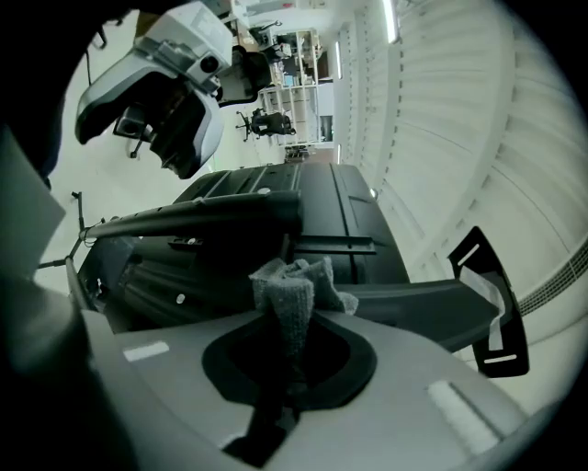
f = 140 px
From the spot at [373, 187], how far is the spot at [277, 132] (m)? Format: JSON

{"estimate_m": 2.35}

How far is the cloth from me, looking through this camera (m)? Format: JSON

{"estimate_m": 0.08}

